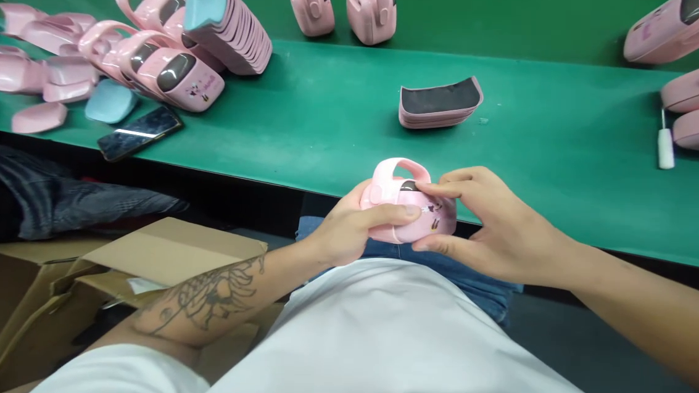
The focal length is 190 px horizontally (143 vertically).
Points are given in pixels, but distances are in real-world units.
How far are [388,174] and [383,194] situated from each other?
31 millimetres

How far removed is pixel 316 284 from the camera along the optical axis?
0.35 metres

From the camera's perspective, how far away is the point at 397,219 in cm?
16.0

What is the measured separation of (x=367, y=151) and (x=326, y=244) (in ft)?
0.75

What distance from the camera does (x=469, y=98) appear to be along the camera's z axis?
269mm

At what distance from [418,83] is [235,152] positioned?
365 millimetres

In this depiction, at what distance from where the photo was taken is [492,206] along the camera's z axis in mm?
142

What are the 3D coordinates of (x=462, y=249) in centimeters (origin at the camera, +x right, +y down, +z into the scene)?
(9.7, 6.0, 16.5)

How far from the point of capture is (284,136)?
1.161 ft

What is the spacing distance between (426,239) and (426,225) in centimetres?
1.6

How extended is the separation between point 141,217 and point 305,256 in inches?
34.99

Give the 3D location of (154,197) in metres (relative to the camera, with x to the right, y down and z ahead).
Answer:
(-0.688, 0.007, 0.698)

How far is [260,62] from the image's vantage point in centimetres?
35.8

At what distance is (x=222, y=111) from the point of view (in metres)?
0.38

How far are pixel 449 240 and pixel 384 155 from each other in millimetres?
212

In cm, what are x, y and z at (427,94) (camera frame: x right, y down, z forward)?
(11.6, -20.0, 28.0)

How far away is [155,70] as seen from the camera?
0.969 ft

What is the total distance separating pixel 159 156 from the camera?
377mm
